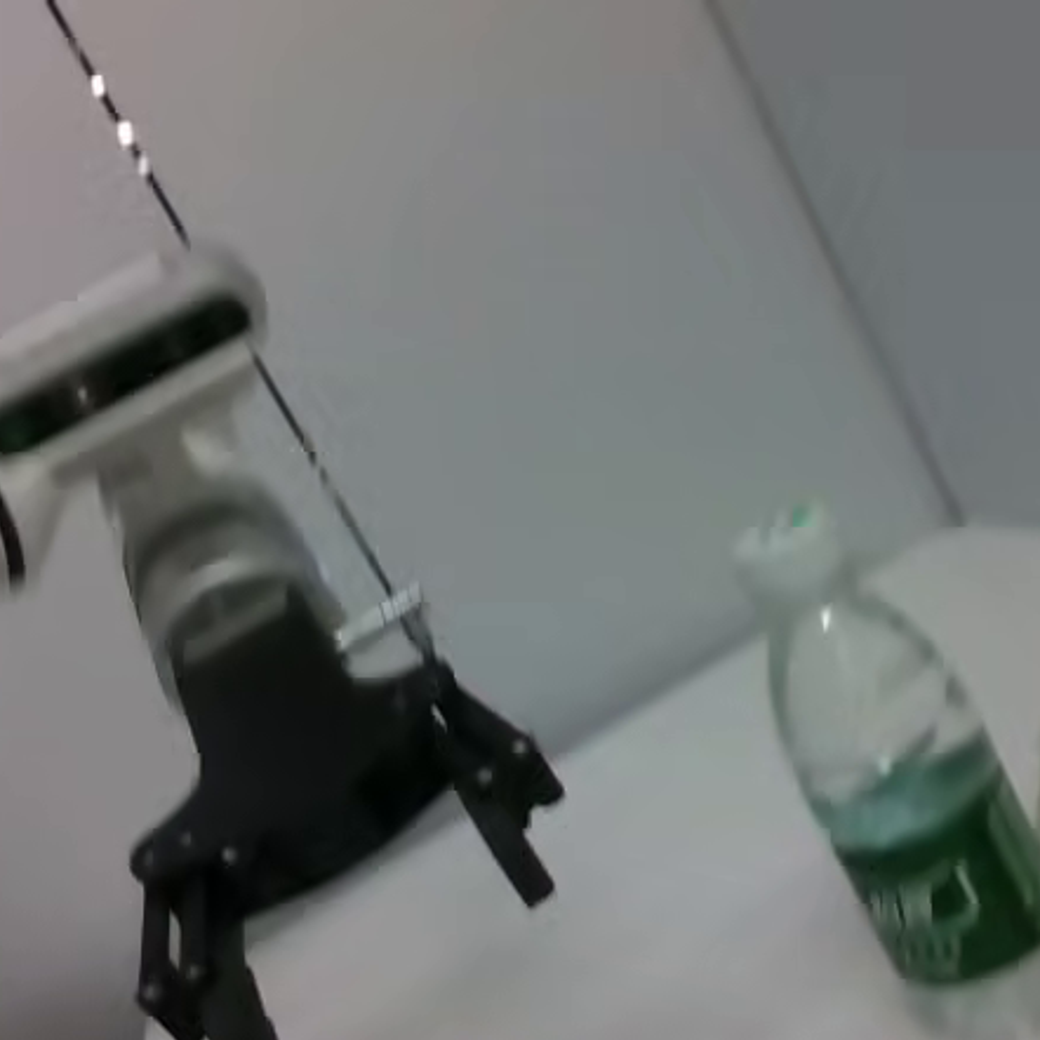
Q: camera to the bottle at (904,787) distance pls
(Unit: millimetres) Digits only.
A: 421
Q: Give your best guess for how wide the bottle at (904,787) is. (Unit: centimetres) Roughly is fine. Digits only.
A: 6
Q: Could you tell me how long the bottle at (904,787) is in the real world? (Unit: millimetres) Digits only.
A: 179
